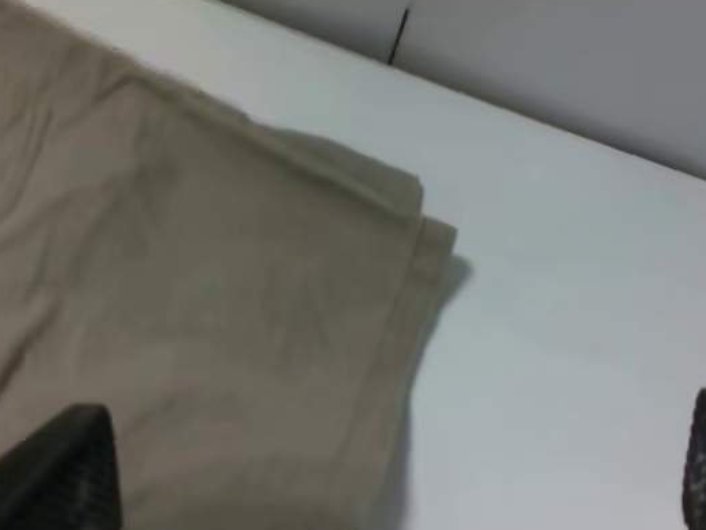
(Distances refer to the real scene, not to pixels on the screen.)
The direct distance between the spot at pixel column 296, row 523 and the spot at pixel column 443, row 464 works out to 9 cm.
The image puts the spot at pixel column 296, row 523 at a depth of 40 cm.
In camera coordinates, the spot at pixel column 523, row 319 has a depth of 50 cm.
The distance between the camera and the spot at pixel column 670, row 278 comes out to 54 cm.
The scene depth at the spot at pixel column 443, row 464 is 44 cm.
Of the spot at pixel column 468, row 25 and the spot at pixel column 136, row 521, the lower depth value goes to the spot at pixel column 136, row 521.
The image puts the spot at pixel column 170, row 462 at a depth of 39 cm.
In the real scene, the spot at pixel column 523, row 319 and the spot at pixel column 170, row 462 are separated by 23 cm, point to point.
